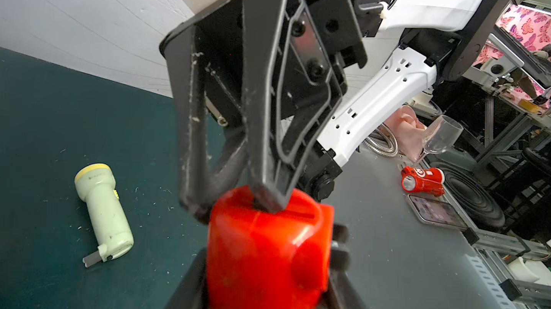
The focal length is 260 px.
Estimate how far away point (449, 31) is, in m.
0.362
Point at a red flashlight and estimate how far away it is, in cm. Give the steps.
Location: (264, 274)
Endpoints: (206, 269), (329, 277)
Size in the image = sqrt((329 - 206)^2 + (277 - 269)^2) = 123 px
Actual size ≈ 3.5 cm
Distance from the camera = focal length * actual size / size in the image = 260 * 3.5 / 123 = 7.4 cm
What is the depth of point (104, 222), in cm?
32.0
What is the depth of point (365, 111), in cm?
41.4
